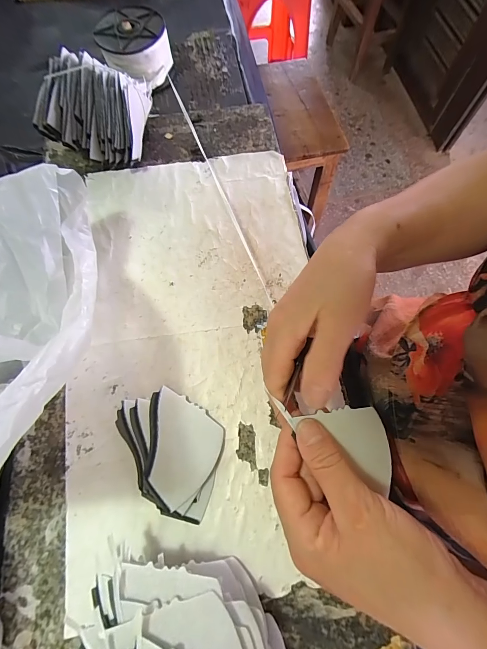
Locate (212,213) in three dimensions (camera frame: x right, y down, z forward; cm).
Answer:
(-3.6, -12.8, 36.5)

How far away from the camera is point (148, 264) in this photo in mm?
343

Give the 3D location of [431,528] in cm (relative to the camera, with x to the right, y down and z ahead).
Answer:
(19.1, 20.7, 32.1)

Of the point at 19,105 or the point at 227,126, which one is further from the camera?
the point at 19,105

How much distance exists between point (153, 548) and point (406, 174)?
61.08 inches

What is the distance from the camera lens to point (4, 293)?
9.57 inches

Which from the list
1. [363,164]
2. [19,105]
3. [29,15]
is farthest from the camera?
[363,164]

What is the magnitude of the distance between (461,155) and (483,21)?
47.4cm

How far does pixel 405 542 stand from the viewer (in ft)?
0.54

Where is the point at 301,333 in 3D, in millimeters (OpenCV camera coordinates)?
(39, 6, 213)

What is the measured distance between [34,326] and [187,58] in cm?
47.4

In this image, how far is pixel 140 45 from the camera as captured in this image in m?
0.40

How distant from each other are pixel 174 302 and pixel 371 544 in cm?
25.3

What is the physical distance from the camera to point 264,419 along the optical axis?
28.4 centimetres

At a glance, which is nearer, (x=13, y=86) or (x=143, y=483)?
(x=143, y=483)

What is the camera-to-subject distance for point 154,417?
0.28 m

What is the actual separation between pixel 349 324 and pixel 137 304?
21.8 cm

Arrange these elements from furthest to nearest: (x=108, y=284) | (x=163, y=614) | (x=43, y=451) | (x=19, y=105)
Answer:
(x=19, y=105) → (x=108, y=284) → (x=43, y=451) → (x=163, y=614)

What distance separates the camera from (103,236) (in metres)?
0.36

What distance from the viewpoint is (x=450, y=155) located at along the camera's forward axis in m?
1.39

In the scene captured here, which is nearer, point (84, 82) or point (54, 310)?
point (54, 310)

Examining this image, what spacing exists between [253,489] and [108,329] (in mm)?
202

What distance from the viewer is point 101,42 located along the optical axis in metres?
0.41
